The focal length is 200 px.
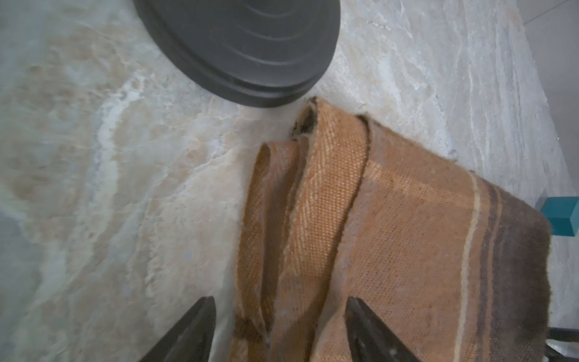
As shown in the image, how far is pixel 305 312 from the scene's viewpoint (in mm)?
91

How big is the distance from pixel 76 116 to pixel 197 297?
0.088 metres

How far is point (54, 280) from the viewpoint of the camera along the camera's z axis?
0.075m

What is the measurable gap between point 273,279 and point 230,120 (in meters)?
0.077

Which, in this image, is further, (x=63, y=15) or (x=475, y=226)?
(x=475, y=226)

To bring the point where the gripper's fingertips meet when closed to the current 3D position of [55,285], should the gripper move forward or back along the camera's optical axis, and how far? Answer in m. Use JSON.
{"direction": "back", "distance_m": 0.020}

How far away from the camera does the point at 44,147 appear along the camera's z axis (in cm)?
7.7

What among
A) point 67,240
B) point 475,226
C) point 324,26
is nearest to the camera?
point 67,240

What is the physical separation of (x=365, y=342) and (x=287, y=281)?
0.036 m

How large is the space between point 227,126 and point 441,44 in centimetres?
22.8

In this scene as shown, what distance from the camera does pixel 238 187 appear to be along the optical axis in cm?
10.6

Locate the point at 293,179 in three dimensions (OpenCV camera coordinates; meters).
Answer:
(0.004, -0.002, 0.096)

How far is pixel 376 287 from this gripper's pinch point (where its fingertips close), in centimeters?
5.2

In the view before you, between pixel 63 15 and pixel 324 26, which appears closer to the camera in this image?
pixel 63 15

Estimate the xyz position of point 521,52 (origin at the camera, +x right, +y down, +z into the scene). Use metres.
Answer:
(0.330, -0.173, 0.281)

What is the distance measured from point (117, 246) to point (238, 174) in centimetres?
5.8

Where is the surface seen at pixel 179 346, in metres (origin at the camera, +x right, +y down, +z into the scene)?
(-0.032, 0.045, 0.061)

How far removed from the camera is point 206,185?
99 mm

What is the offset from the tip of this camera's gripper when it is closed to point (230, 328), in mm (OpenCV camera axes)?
(-26, 15, 4)

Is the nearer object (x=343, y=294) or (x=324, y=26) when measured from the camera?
(x=343, y=294)

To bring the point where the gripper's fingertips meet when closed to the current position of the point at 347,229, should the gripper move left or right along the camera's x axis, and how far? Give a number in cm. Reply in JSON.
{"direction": "right", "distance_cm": 3.0}

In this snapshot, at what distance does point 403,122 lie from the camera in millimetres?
164

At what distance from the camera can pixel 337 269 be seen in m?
0.095

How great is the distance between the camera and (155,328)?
87mm

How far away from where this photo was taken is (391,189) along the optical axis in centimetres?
10.8

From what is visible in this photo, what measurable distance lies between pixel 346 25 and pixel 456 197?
136 millimetres

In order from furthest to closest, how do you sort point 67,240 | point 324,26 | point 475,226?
1. point 475,226
2. point 324,26
3. point 67,240
